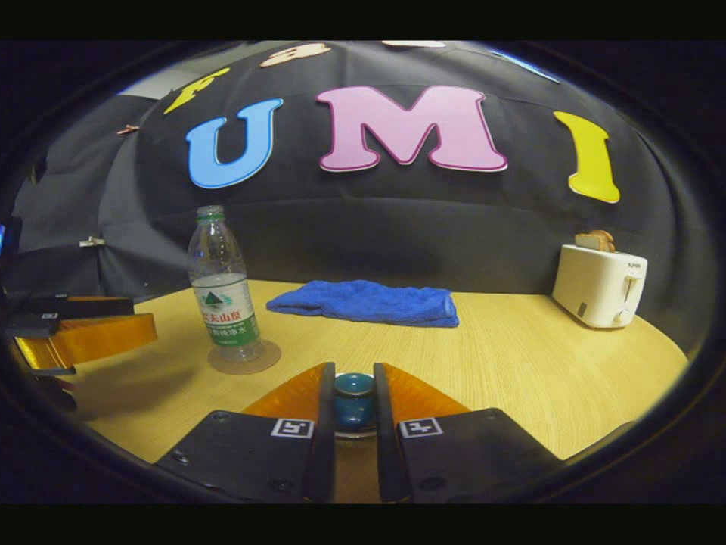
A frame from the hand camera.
Tell me the distance from the viewpoint to the point at (401, 383). Use cm.
11.0
I'd like to know how much farther the point at (332, 305) is than the point at (402, 431) from where the camera is. Use cm.
33.7
Measure how much further back the point at (447, 273) is relative to the teacup lid at pixel (353, 399). Use cm.
37.5
Guess how far the point at (494, 183) is from the lens. Use cm.
37.1
Give me the depth of the point at (524, 264). Use cm.
42.6
What's the z-distance of the point at (288, 353) from the camera (cm)?
26.1
Using depth, how far is the teacup lid at pixel (353, 399) from the point at (401, 383) (cm)?
2.9
What's the distance between the point at (288, 353) and the point at (447, 273) (cm)?
37.4
